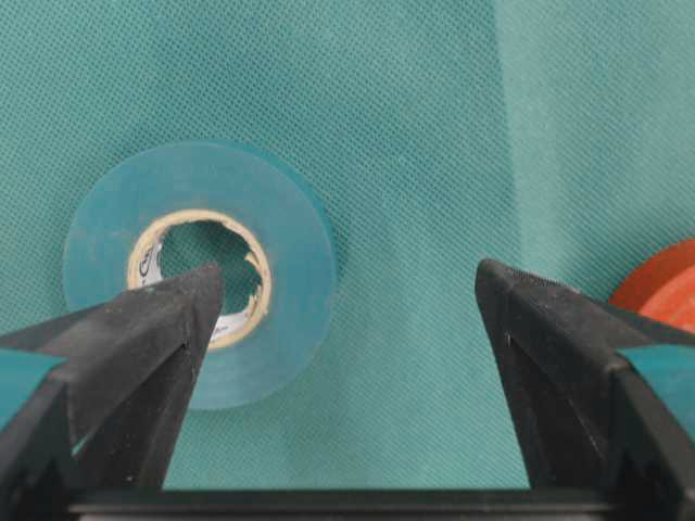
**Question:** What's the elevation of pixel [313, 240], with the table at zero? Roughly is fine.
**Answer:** 2 centimeters

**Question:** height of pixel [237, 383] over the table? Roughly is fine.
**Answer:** 2 centimeters

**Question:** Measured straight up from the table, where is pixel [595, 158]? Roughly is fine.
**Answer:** 0 centimeters

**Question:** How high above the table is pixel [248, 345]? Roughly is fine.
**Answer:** 2 centimeters

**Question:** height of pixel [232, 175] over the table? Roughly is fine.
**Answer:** 2 centimeters

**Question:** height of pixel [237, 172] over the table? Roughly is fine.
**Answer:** 2 centimeters

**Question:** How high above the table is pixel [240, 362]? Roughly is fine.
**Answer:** 2 centimeters

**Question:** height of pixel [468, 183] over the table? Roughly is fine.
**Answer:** 0 centimeters

